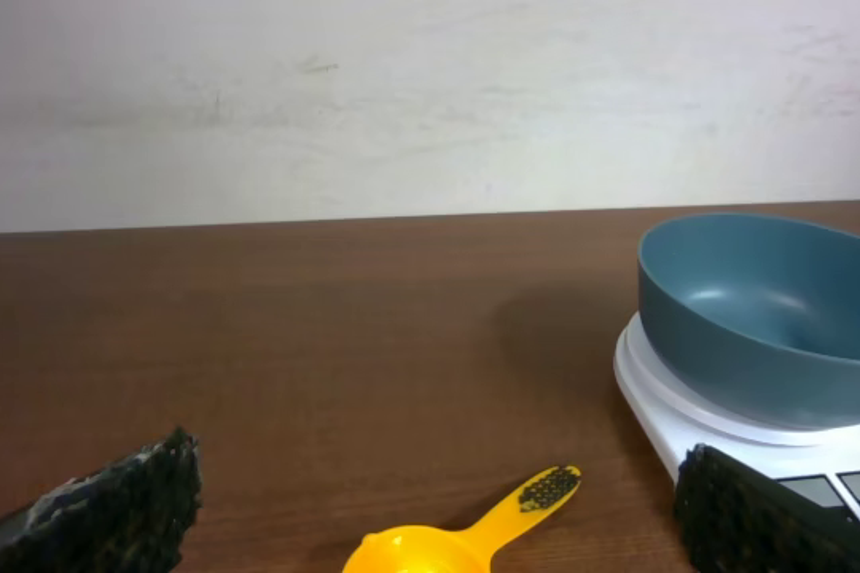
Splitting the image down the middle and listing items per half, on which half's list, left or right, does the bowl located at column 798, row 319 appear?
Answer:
Right
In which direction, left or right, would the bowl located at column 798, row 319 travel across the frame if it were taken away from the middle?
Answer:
Right
